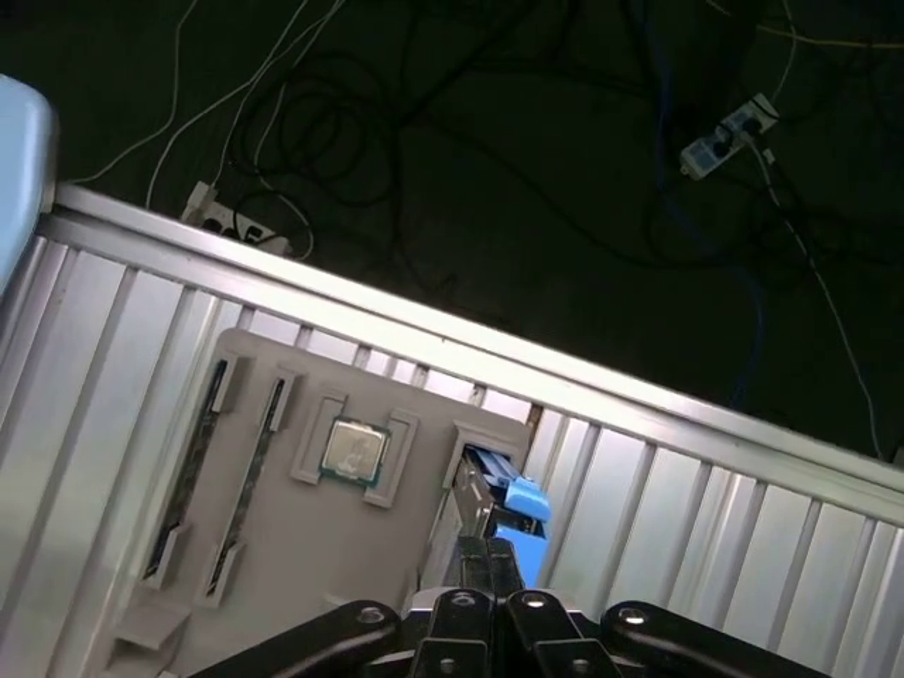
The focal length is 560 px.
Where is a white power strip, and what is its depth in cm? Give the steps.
Location: (701, 158)
Edge pixels: (682, 172), (770, 105)
Size in pixels = √((770 - 682)² + (172 - 105)²) = 111 px
Physical size ≈ 24.5 cm
Distance = focal length · physical size / size in pixels = 560 · 24.5 / 111 = 123.6 cm
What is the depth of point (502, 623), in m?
0.11
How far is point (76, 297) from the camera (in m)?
0.36
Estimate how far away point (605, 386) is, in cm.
36.8
